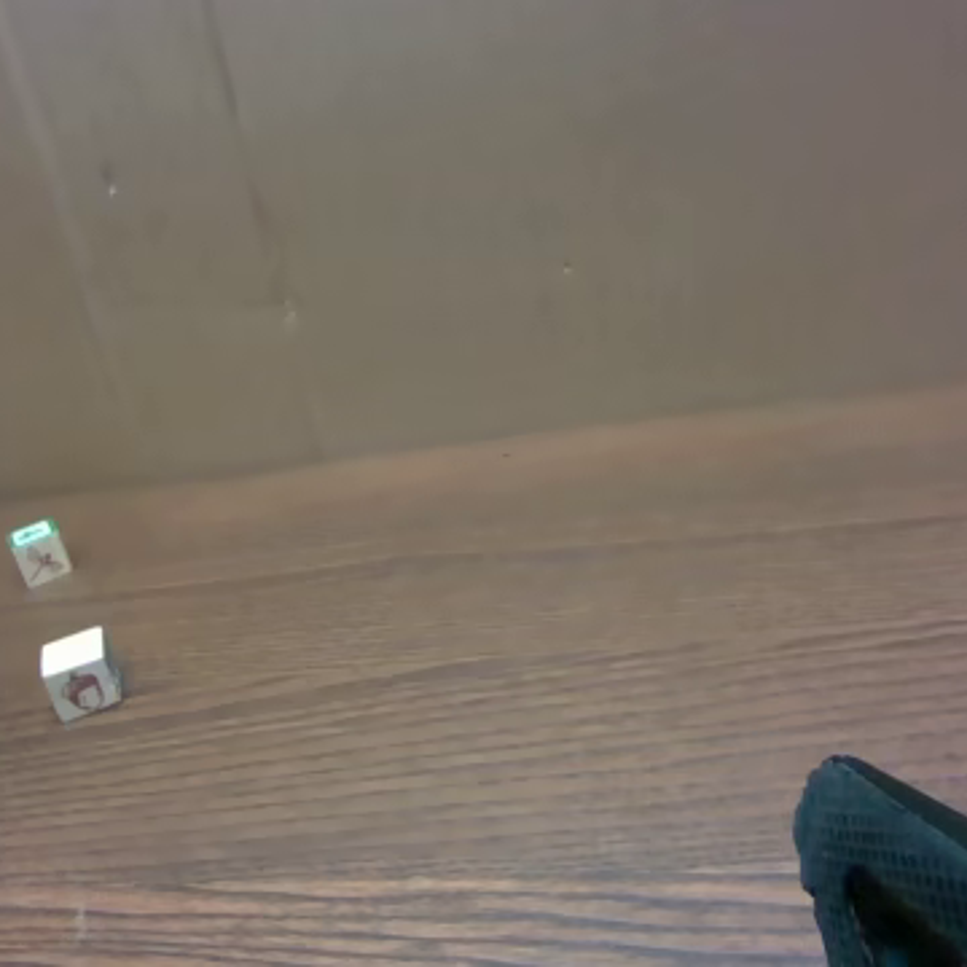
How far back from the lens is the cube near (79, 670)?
0.417 meters
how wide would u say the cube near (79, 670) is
0.034 meters
